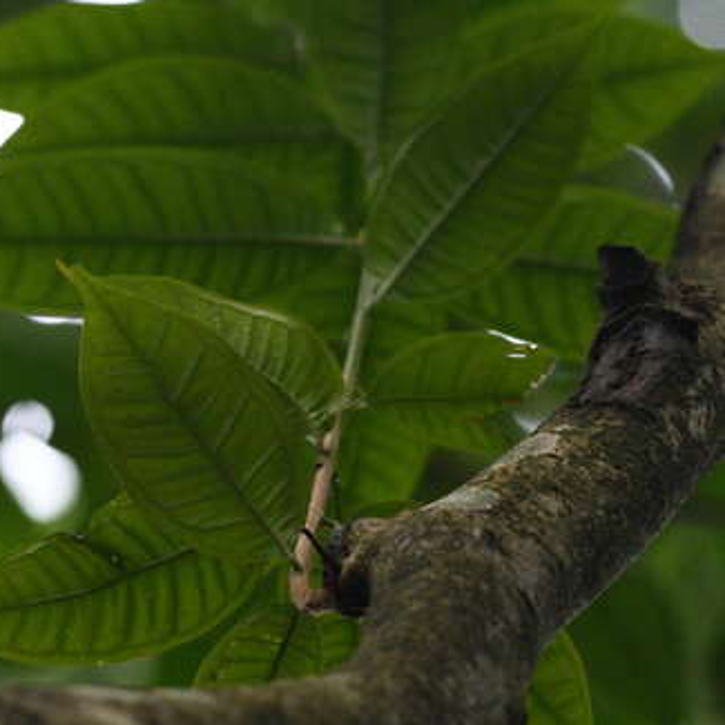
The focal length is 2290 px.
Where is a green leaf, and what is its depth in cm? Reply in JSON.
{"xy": [112, 230], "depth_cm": 57.9}
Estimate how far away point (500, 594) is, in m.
0.41
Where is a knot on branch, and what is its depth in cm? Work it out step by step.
Location: (639, 335)
Opposite edges: (636, 409), (641, 253)
Size in pixels = √((641 − 636)² + (409 − 253)²) = 156 px
True size ≈ 3.4 cm
Distance from the camera = focal length × true size ÷ size in pixels = 2290 × 3.4 ÷ 156 = 49.9 cm
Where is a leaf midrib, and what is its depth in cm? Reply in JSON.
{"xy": [70, 594], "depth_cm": 51.2}
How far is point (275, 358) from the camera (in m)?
0.50
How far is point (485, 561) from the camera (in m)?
0.42
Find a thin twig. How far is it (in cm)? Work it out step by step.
Location: (326, 462)
Opposite edges: (300, 610), (366, 275)
Size in pixels = √((366 − 300)² + (610 − 275)²) = 341 px
True size ≈ 7.2 cm
Distance from the camera = focal length × true size ÷ size in pixels = 2290 × 7.2 ÷ 341 = 48.4 cm
